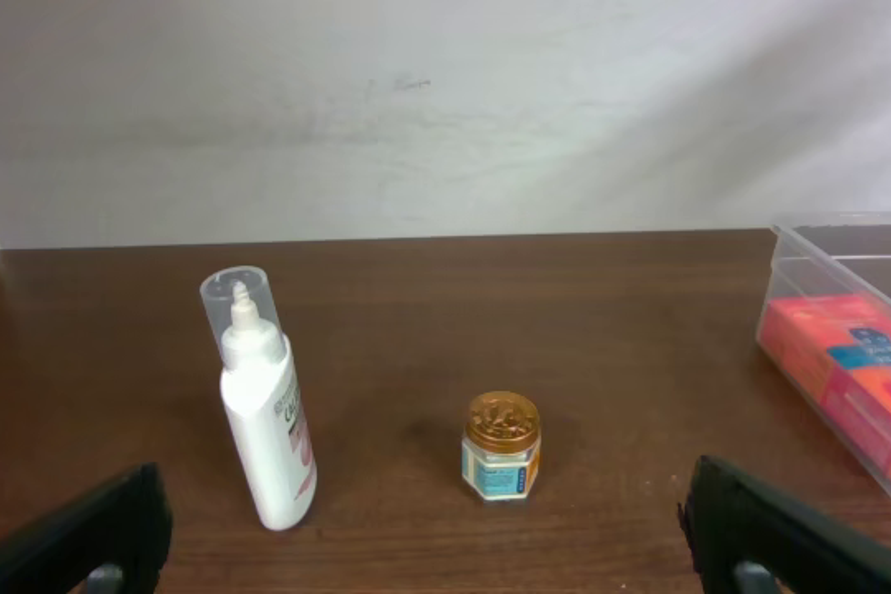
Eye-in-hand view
The camera sees the container at pixel (857,329) at a depth of 31.5 cm.
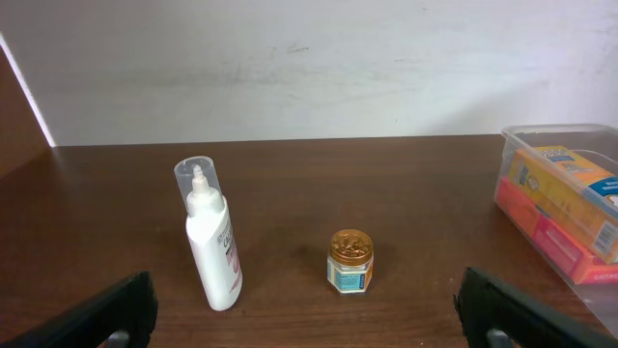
The camera sees the bottle at pixel (209,225) at a depth of 24.0 cm.
